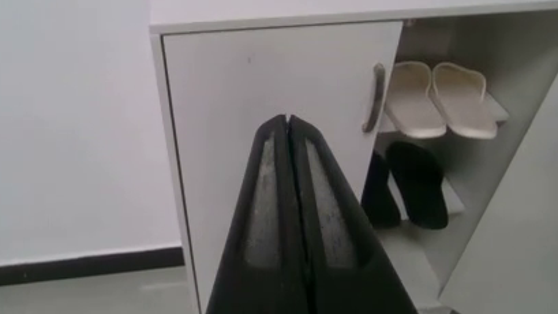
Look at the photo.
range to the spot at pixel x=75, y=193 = 841 millimetres
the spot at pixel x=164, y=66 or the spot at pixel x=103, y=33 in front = the spot at pixel x=164, y=66
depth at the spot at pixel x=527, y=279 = 740 millimetres
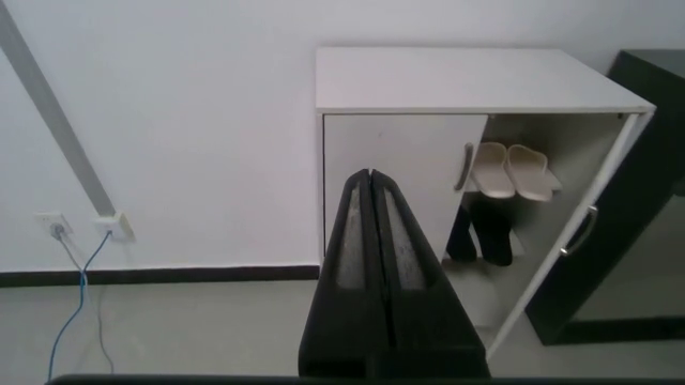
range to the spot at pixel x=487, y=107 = 472 millimetres
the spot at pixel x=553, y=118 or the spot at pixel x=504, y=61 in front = the spot at pixel x=504, y=61
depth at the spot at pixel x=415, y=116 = 470 millimetres
